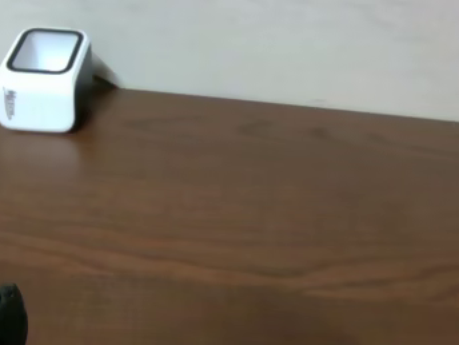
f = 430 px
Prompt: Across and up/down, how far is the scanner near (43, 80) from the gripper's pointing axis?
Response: Shift 207 millimeters left and 40 millimeters down.

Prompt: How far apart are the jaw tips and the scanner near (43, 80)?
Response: The scanner near (43, 80) is 430 millimeters away.

